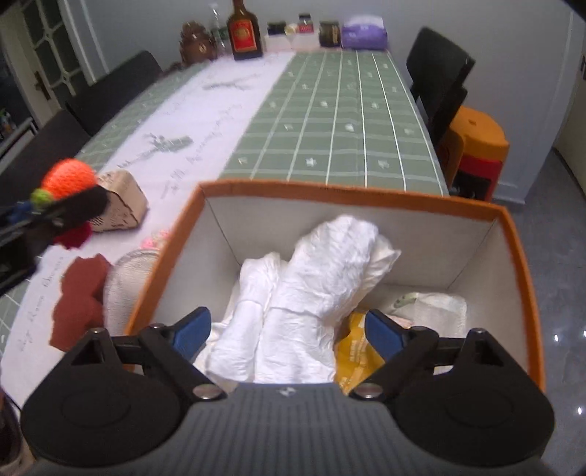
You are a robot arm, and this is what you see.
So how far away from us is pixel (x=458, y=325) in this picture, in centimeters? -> 17.0 centimeters
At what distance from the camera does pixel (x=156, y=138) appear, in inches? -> 18.4 inches
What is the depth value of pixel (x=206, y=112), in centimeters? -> 49.5 centimeters
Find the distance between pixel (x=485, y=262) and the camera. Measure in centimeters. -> 15.8 centimeters
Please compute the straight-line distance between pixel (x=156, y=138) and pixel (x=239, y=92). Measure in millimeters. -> 214 millimeters
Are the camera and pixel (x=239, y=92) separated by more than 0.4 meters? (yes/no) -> Yes
